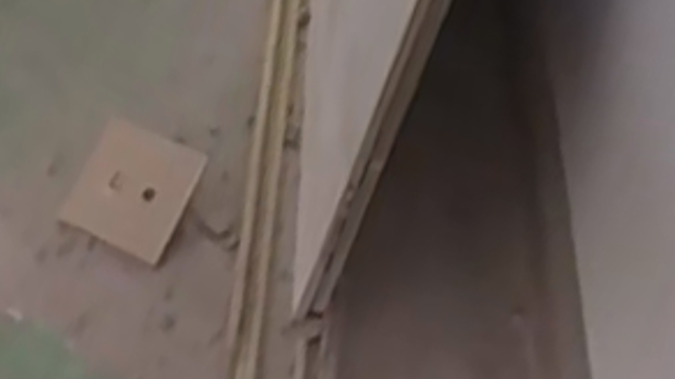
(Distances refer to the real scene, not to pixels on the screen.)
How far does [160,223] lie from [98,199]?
0.055 meters

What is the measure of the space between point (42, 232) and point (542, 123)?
0.542 m

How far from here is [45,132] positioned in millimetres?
1065

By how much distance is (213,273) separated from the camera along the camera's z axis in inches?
39.22

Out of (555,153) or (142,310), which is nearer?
(142,310)

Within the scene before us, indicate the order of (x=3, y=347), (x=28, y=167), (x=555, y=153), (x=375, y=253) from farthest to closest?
1. (x=375, y=253)
2. (x=555, y=153)
3. (x=28, y=167)
4. (x=3, y=347)

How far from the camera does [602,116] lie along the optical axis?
1243mm

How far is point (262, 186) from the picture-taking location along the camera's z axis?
41.41 inches

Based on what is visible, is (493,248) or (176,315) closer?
(176,315)

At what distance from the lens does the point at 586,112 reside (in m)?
1.269

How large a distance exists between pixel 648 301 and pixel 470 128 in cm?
26.6

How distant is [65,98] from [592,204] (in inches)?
21.88

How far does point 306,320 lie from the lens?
0.938 m

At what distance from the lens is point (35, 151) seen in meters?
1.047

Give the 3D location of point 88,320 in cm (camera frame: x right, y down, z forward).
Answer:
(-17.6, 9.3, 96.2)

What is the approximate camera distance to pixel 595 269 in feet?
4.669

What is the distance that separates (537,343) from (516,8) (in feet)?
1.476

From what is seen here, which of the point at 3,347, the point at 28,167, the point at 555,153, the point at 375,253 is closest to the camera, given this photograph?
the point at 3,347

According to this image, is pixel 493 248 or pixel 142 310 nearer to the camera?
pixel 142 310

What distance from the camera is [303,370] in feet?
3.003

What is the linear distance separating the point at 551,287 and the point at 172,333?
25.44 inches

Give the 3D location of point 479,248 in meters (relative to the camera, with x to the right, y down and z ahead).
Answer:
(0.162, 0.067, 1.554)

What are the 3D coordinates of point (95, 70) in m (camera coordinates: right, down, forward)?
(-0.203, -0.100, 1.145)
